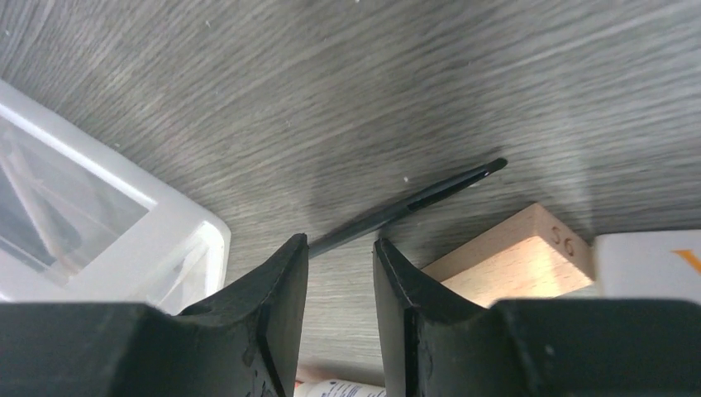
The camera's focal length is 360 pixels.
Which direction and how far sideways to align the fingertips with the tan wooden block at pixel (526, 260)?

5.7 centimetres right.

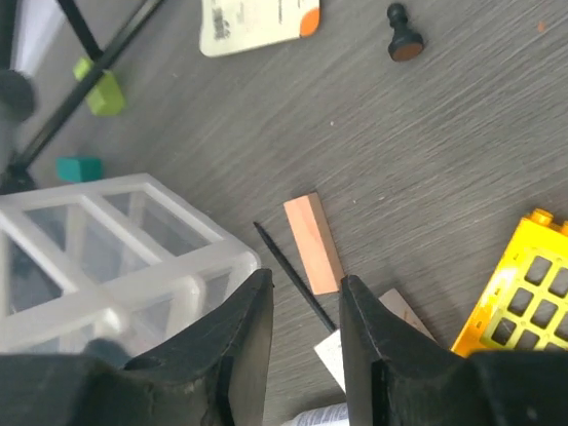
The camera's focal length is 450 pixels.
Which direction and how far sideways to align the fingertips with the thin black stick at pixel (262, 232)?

3.9 centimetres left.

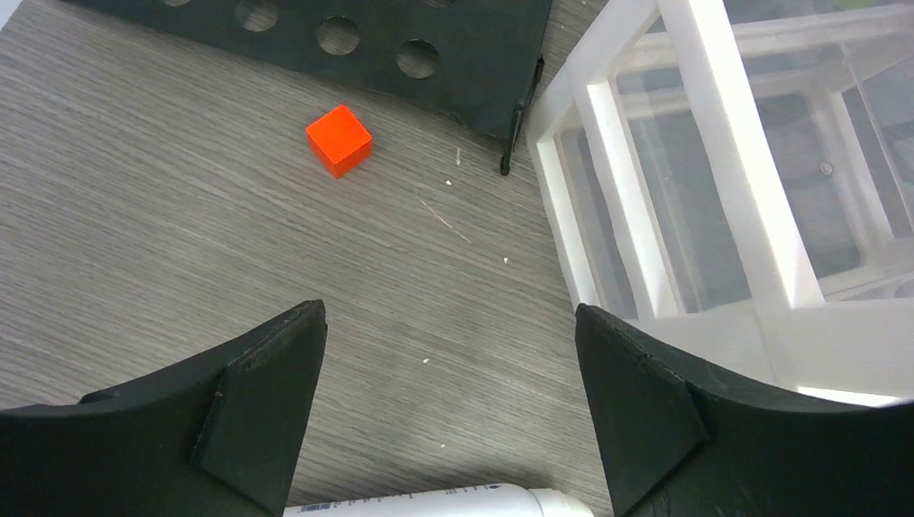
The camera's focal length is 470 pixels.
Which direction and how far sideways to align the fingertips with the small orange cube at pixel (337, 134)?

5.8 centimetres left.

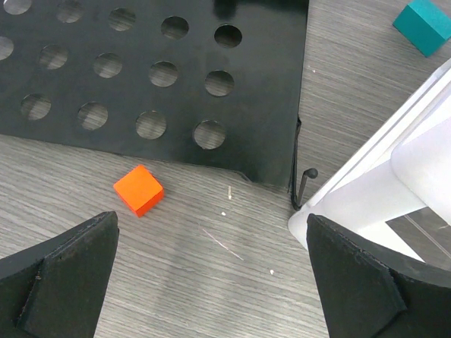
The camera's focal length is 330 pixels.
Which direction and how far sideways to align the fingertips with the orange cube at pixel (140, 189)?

5.0 centimetres left.

